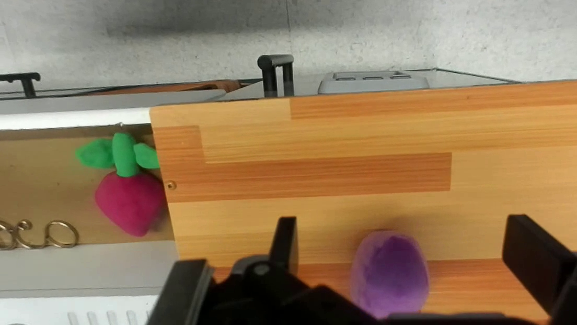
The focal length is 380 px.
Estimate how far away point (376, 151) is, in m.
0.29
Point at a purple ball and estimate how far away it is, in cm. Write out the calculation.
Pixel: (395, 278)
Edge pixels: (350, 274), (428, 274)
Size in pixels = 428 - 350 = 78 px
Physical size ≈ 5.9 cm
Distance = focal length * physical size / size in pixels = 380 * 5.9 / 78 = 28.7 cm
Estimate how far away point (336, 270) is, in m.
0.33
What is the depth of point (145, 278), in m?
0.36
